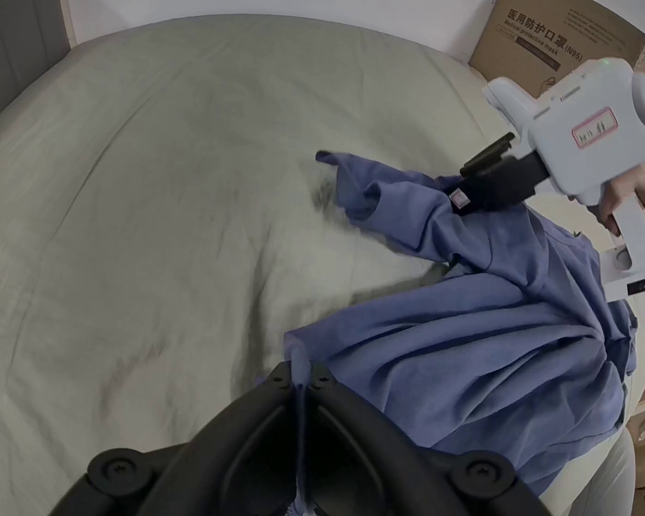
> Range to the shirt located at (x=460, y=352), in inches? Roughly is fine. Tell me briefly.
The camera sees the shirt located at (x=460, y=352) at a depth of 6 inches.
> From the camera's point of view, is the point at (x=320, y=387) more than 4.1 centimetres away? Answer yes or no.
yes
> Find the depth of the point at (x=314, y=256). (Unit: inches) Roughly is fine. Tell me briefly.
The point at (x=314, y=256) has a depth from the camera of 7 inches.
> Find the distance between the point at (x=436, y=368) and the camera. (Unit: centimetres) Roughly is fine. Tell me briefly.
The distance between the lens and the point at (x=436, y=368) is 15 centimetres.
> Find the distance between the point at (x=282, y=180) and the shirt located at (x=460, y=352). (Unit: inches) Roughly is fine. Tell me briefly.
The point at (x=282, y=180) and the shirt located at (x=460, y=352) sit about 8 inches from each other.
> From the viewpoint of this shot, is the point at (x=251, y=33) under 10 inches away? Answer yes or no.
no
